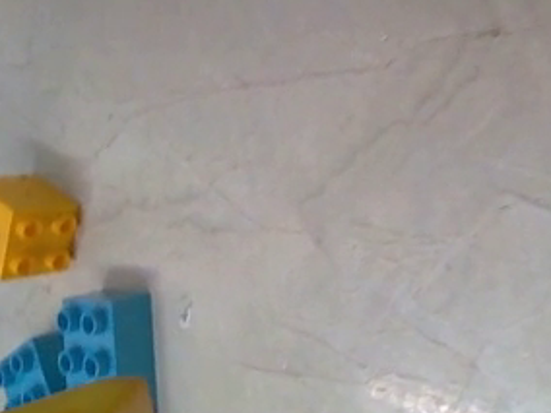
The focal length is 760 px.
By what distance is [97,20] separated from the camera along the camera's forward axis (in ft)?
1.053

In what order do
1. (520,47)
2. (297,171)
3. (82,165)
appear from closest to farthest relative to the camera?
(520,47) → (297,171) → (82,165)

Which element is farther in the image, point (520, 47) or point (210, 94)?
point (210, 94)

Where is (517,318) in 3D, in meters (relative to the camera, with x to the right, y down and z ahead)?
(0.067, 0.031, 0.209)

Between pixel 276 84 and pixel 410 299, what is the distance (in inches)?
3.36

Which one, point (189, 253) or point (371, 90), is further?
point (189, 253)

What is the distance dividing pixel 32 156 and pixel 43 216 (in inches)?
1.89

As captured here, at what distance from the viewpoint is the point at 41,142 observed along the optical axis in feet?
1.158

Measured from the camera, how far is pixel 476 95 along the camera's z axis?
0.211m

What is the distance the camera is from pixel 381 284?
23.8cm

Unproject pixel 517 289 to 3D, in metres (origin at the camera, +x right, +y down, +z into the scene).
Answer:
(0.067, 0.023, 0.208)

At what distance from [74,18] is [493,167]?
205 mm

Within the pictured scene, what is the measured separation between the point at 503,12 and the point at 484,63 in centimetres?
1.5

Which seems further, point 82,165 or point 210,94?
point 82,165

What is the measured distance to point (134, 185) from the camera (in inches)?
12.29

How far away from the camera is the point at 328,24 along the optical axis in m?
0.243

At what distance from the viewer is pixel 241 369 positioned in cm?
28.0

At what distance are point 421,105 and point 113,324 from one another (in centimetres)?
14.8

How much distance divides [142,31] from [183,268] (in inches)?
3.73

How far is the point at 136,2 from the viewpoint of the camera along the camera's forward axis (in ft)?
0.998

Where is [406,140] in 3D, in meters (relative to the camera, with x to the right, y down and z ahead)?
(0.040, -0.020, 0.227)

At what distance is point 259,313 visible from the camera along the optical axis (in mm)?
273

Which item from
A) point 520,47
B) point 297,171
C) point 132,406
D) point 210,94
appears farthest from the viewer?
point 210,94
